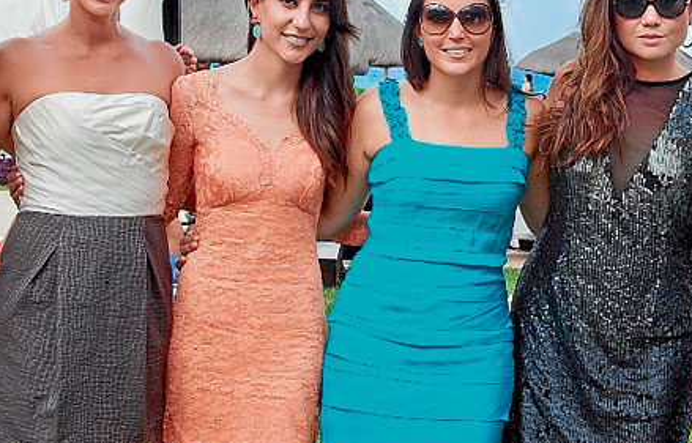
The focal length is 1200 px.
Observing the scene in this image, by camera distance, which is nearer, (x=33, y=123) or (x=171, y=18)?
(x=33, y=123)

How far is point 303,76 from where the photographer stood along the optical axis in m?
3.81

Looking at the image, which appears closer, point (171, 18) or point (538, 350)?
point (538, 350)

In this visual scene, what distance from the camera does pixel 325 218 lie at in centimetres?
390

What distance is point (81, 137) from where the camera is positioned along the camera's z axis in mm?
3512

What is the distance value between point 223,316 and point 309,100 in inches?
27.7

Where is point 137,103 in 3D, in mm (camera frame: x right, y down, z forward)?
(-602, -347, 3573)

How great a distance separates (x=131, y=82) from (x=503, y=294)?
127 centimetres

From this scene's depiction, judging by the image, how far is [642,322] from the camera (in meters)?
3.40

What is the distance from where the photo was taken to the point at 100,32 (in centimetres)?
369

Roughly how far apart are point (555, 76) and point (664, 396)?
105cm

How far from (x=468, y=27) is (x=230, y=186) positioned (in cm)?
85

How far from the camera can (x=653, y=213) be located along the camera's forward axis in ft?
11.2

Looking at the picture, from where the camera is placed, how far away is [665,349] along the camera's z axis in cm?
342

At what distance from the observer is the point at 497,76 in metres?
3.69

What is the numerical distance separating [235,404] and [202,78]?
3.23 ft

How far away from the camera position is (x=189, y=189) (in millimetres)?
3872

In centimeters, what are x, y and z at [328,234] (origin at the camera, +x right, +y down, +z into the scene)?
(-5, 4, 396)

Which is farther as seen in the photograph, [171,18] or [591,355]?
[171,18]

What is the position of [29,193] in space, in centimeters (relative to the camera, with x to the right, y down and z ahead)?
(-91, -9, 359)

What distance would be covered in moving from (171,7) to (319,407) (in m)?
6.84
